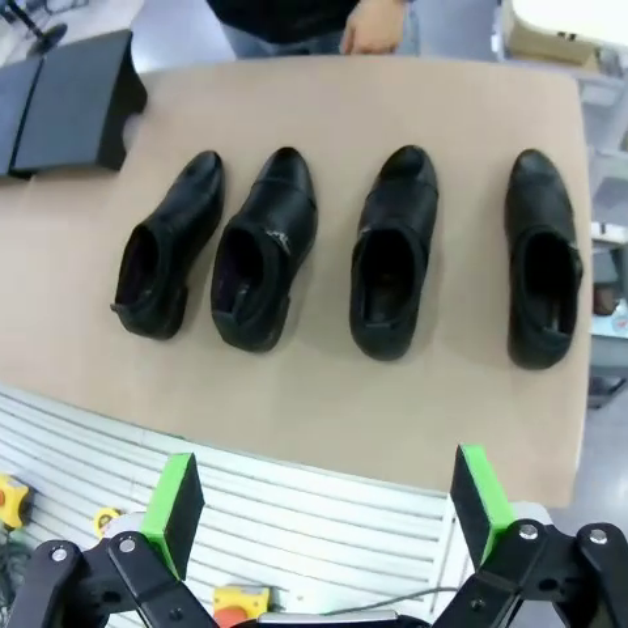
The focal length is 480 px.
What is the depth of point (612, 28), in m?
0.600
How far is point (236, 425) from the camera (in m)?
0.546
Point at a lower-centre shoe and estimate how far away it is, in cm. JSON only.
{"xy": [264, 245], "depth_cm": 50.1}
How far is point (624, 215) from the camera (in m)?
1.379
